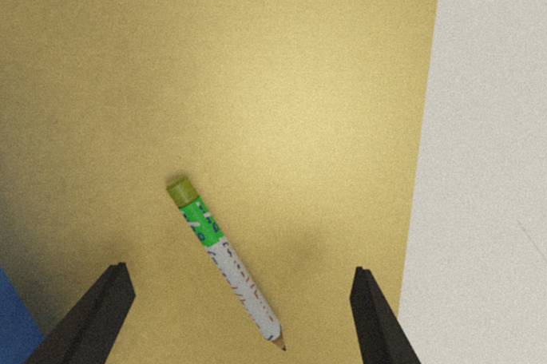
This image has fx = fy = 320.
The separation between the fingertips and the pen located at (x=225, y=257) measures 0.016m.
